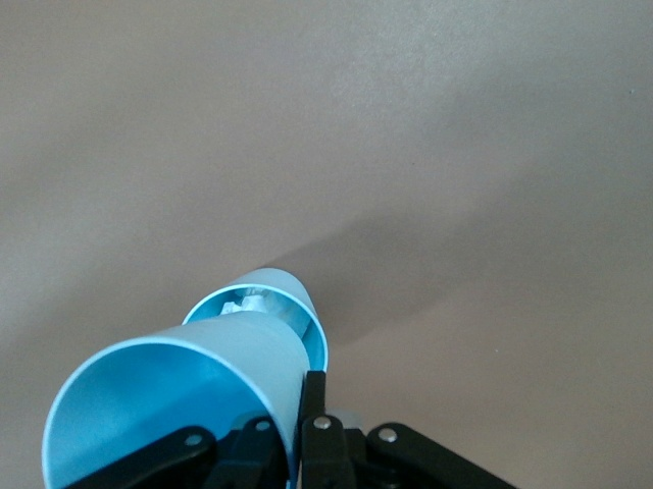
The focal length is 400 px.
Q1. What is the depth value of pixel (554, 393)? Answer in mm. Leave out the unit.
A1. 289

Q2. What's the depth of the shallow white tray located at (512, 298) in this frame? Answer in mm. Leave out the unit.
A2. No shallow white tray in view.

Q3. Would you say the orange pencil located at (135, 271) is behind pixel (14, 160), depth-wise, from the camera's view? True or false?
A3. Orange pencil not found.

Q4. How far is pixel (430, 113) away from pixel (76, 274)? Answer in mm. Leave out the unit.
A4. 261

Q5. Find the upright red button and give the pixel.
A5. No upright red button in this image.

